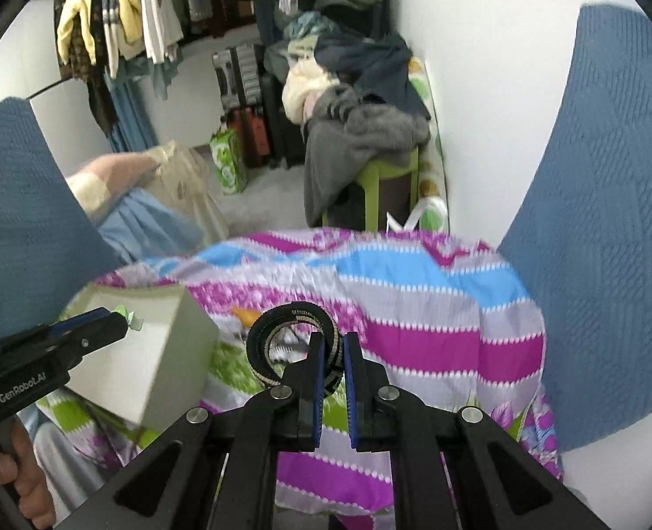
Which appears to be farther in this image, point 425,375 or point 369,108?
point 369,108

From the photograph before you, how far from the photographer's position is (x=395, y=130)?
598mm

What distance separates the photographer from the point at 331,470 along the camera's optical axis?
0.24 m

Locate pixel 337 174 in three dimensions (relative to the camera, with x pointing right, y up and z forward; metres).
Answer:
(0.031, 0.247, 0.711)

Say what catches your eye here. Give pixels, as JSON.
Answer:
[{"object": "black-and-cream woven bangle", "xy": [289, 333]}]

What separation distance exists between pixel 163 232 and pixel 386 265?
55.7 cm

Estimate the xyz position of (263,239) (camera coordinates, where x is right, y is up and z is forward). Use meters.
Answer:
(-0.133, 0.053, 0.559)

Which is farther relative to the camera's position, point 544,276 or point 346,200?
point 346,200

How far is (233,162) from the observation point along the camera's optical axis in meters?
1.38

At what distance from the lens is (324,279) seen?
0.40 metres

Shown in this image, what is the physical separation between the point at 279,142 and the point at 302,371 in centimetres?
163.6

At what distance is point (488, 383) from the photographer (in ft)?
0.90

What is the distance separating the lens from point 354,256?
44.0cm

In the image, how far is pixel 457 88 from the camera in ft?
1.87

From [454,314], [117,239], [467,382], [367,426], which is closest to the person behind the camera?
[367,426]

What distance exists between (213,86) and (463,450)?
7.971ft

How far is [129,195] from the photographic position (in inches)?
20.22

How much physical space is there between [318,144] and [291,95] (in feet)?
1.79
